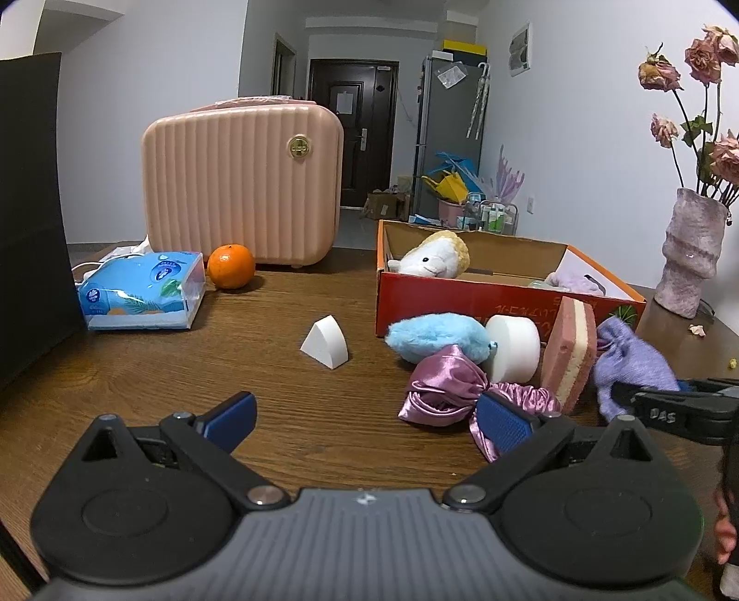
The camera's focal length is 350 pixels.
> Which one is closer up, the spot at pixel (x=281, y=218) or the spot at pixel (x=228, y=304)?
The spot at pixel (x=228, y=304) is closest.
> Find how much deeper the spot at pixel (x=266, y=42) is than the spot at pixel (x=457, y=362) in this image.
Roughly 210 cm farther from the camera.
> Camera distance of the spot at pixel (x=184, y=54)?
It's about 190 cm away.
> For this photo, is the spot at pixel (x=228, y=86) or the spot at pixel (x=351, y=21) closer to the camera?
The closer one is the spot at pixel (x=228, y=86).
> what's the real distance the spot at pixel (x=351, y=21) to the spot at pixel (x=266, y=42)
Somewhere around 166 cm.
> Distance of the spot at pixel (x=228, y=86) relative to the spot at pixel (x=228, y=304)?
Close to 255 cm.
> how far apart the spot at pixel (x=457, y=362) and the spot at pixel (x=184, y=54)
307 cm or so.
